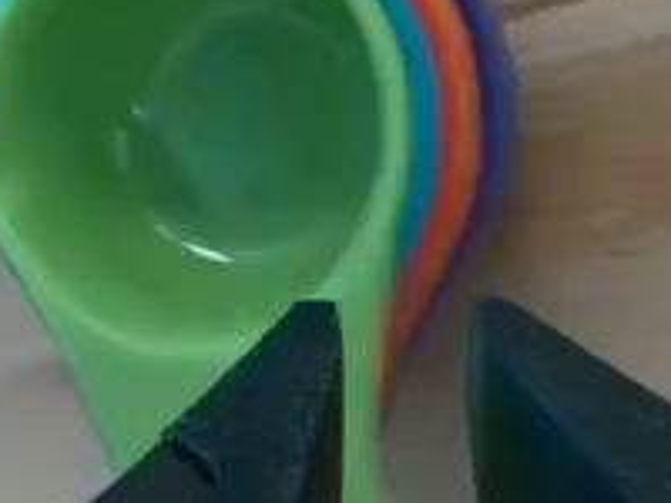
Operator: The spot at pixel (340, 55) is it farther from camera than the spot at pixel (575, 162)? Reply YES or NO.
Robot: NO
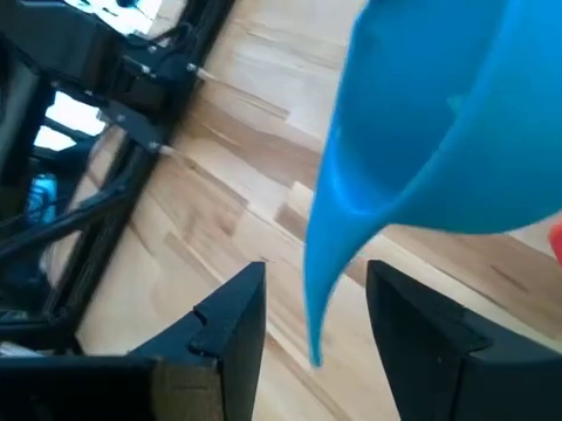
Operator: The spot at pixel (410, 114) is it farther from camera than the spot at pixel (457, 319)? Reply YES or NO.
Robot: YES
